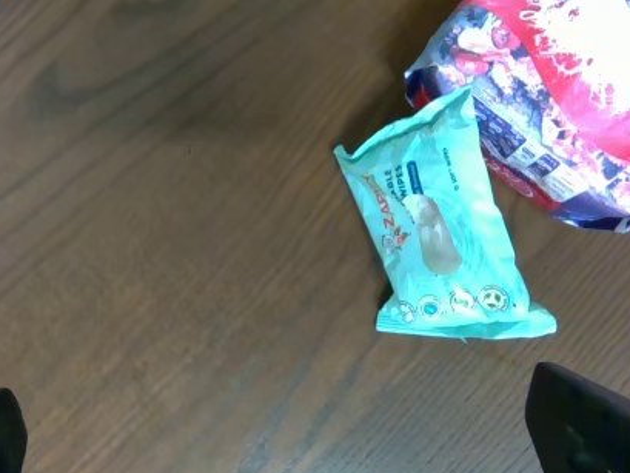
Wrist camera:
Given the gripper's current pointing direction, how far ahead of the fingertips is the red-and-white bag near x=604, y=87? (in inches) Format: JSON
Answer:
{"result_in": 6.4}
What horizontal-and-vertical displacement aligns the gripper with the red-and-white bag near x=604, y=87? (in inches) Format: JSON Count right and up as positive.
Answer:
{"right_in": 6.1, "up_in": 1.6}
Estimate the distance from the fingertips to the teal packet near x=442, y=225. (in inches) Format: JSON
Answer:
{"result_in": 7.0}
